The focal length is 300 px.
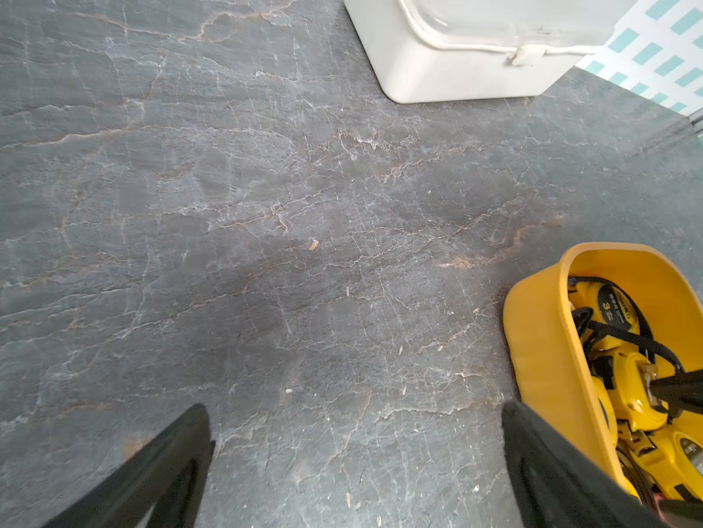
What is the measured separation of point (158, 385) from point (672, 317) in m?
0.392

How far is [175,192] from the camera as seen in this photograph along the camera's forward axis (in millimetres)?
188

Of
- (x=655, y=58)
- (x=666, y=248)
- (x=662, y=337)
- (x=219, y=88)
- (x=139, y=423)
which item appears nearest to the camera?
(x=139, y=423)

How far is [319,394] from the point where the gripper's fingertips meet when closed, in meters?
0.091

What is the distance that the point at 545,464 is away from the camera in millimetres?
77

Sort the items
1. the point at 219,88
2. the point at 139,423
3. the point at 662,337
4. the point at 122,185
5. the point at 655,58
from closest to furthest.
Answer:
the point at 139,423 → the point at 122,185 → the point at 219,88 → the point at 662,337 → the point at 655,58

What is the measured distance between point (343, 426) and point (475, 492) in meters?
0.099

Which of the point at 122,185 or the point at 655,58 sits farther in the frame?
the point at 655,58

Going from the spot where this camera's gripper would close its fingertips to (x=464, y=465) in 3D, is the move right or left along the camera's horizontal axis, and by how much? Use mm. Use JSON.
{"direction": "right", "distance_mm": 74}

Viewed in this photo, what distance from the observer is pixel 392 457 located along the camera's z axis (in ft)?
0.606

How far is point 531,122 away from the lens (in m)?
0.355

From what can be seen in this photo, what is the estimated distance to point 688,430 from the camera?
0.236 m

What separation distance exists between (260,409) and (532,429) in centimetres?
13.8

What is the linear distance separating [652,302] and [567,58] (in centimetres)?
24.9

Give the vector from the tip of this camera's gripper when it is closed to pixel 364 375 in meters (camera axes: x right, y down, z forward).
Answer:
(0.007, 0.020, 0.097)

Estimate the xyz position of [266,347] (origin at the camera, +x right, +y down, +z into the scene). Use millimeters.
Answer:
(-52, 47, 179)

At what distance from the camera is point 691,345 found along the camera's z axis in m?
0.243

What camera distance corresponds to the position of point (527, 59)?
0.907 feet

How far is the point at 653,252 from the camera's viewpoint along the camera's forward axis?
0.771ft

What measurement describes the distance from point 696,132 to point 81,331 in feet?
3.079

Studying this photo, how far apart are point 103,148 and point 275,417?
18.5cm

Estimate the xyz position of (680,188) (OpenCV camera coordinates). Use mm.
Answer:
(502, -107, 442)

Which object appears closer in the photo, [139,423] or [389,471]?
[139,423]

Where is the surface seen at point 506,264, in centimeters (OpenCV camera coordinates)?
(14.2, 0.0, 26.8)

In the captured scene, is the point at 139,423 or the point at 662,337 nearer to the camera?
the point at 139,423

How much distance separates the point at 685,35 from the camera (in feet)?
1.488

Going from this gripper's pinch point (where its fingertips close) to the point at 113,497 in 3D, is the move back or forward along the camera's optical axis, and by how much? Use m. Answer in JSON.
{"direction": "back", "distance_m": 0.034}
